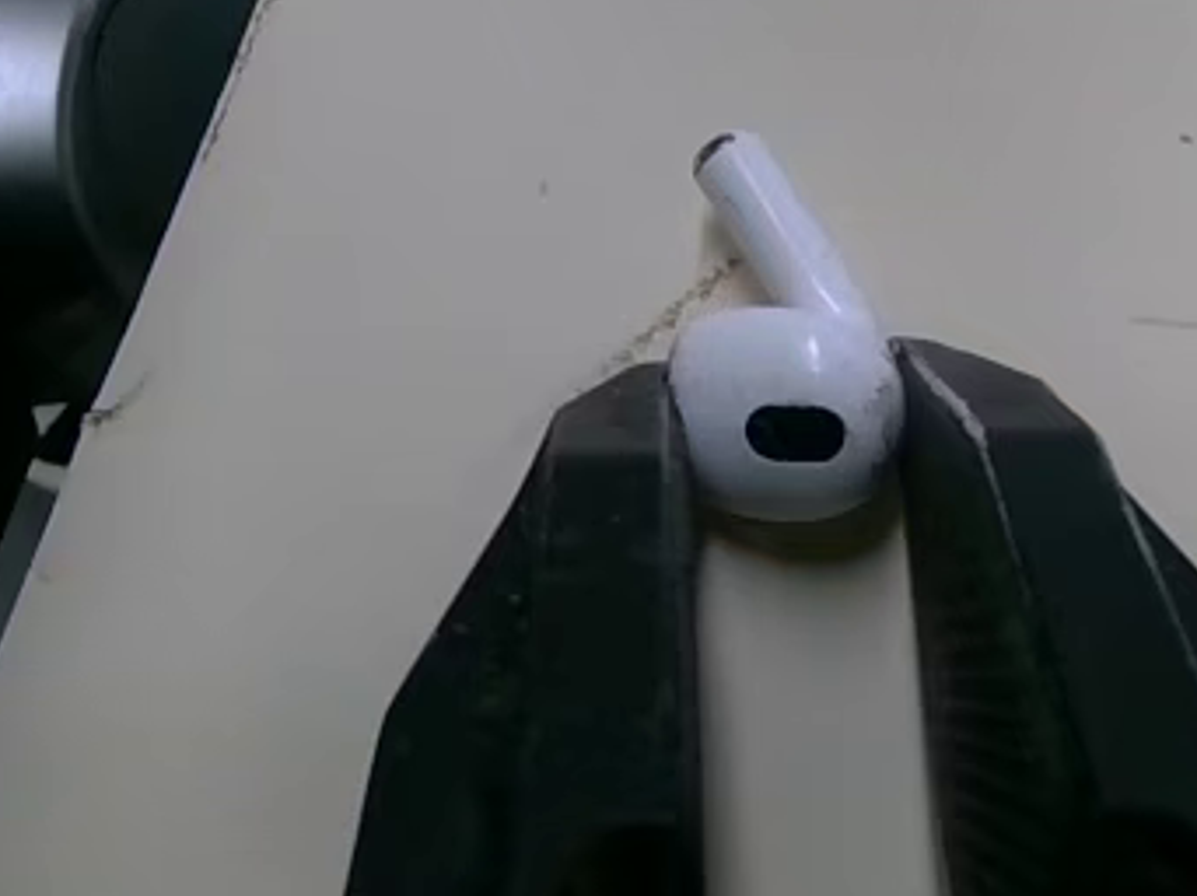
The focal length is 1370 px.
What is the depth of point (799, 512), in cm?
9.7
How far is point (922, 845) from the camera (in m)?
0.086
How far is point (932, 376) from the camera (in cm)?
9.1
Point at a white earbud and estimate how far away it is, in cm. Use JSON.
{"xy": [789, 390], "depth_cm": 9.0}
